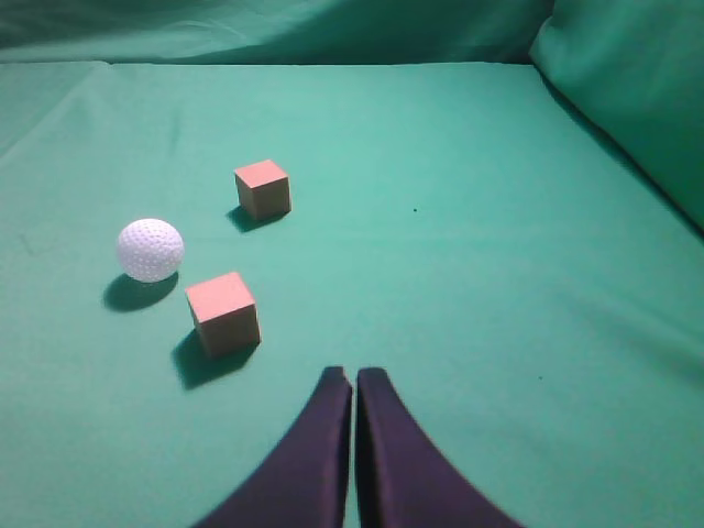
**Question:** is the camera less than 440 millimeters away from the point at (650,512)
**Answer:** Yes.

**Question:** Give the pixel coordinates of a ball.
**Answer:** (150,249)

